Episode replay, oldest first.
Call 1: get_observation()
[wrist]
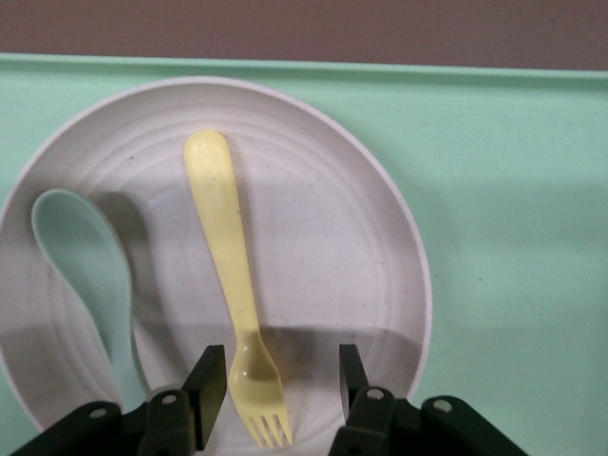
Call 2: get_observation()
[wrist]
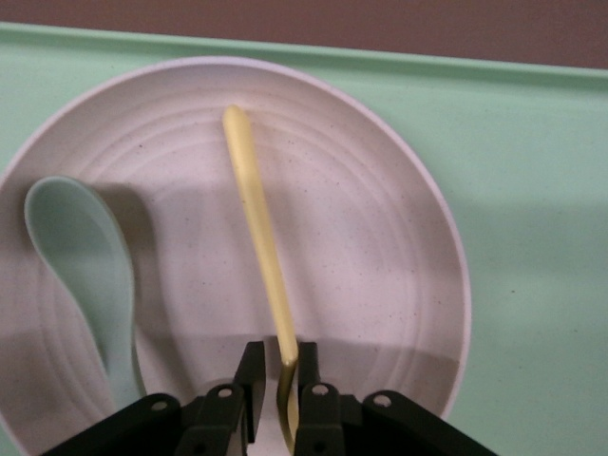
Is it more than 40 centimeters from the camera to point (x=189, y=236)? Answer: no
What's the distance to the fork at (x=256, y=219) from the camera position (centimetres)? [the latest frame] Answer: 15 centimeters or so.
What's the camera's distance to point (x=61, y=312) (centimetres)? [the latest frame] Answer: 16 centimeters, roughly.
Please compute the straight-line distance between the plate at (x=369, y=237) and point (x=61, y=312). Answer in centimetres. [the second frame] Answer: I'd say 14 centimeters.
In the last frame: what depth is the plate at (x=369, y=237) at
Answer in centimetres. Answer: The depth is 16 centimeters.
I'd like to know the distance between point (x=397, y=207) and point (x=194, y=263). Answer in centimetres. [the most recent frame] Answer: Somewhere around 9 centimeters.
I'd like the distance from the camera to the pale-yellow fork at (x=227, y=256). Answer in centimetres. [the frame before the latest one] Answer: Around 17 centimeters.
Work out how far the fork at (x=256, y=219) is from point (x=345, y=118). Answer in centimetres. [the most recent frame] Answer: 5 centimeters or so.
